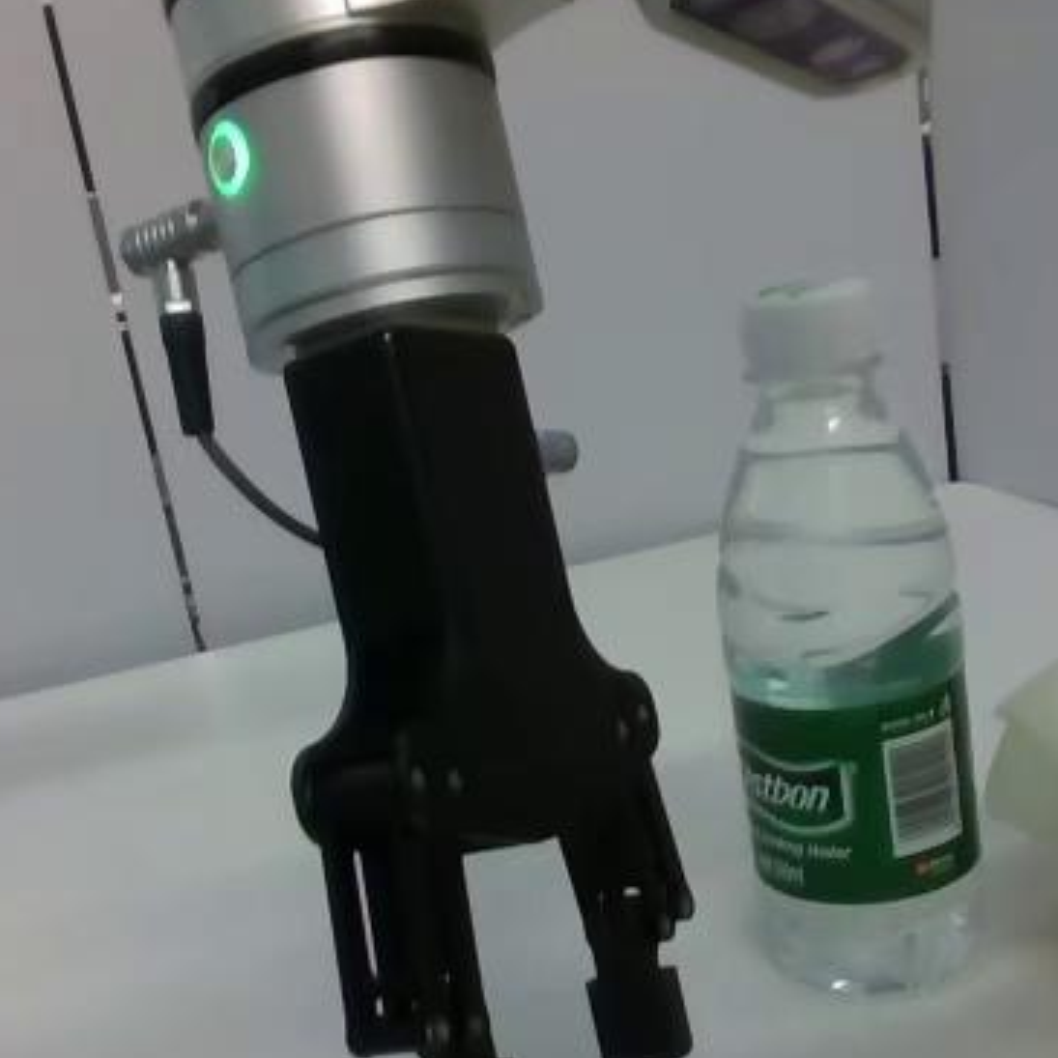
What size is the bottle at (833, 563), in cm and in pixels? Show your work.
Actual size ≈ 18.0 cm
Edges: (800, 288), (886, 993)
Size in pixels = sqrt((886 - 800)^2 + (993 - 288)^2) = 710 px
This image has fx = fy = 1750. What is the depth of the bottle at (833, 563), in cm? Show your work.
Depth = focal length * actual size / size in pixels = 1750 * 18.0 / 710 = 44.4 cm
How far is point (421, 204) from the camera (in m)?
0.30
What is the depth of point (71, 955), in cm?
55.2
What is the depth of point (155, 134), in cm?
77.0
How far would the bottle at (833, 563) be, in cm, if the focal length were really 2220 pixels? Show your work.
Depth = focal length * actual size / size in pixels = 2220 * 18.0 / 710 = 56.3 cm
